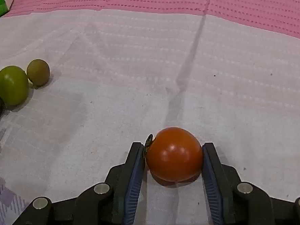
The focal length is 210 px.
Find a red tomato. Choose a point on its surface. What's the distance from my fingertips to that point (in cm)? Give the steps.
Where the fingertips would meet: pixel (174, 152), depth ≈ 12.9 cm
Red tomato: pixel (174, 153), depth ≈ 10.4 cm
Forward = object depth - fingertip depth = 10.4 - 12.9 = -2.5 cm
Right of the fingertips ≈ 0.0 cm
Down from the fingertips ≈ -0.6 cm
Straight-line distance = sqrt(forward^2 + right^2 + down^2) = sqrt((-2.5)^2 + 0.0^2 + (-0.6)^2) = 2.6 cm
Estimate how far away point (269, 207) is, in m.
0.061
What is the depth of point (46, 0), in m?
0.317
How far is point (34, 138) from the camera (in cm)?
13.6
